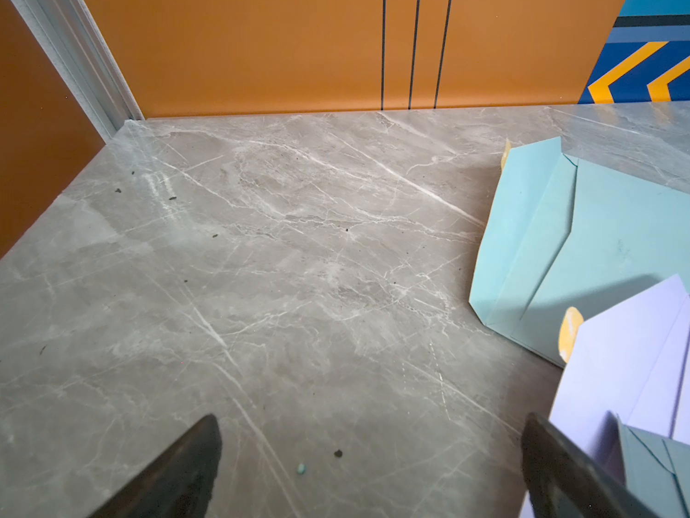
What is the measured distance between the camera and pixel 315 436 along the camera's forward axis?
15.9 centimetres

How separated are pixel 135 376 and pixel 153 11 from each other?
1.205 ft

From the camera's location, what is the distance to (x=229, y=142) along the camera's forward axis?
352 mm

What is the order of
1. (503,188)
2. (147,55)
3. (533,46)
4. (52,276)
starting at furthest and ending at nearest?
(147,55)
(533,46)
(52,276)
(503,188)

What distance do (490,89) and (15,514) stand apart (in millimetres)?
523

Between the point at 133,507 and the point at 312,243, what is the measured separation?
0.619 ft

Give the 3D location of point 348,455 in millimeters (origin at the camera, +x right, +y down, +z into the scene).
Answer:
(3, 89, 152)

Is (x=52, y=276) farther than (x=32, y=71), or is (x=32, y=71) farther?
(x=32, y=71)

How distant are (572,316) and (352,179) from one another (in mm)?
210

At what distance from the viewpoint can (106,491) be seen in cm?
15.4

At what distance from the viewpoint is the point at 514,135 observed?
1.076 feet

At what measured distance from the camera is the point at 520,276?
0.665ft

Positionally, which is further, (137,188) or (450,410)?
(137,188)

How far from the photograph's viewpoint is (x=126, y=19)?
0.362 m

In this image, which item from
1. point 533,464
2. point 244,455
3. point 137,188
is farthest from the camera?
point 137,188

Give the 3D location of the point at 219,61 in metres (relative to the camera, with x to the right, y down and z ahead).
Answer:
(-0.149, -0.223, 0.386)

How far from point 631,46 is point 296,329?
0.510 meters

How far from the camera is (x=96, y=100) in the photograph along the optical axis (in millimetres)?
390

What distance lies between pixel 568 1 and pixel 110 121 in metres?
0.554

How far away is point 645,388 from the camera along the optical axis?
0.498ft

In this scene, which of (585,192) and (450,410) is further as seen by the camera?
(585,192)

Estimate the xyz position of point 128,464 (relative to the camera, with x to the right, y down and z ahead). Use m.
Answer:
(-0.102, 0.092, 0.160)

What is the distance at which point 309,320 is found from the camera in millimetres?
201
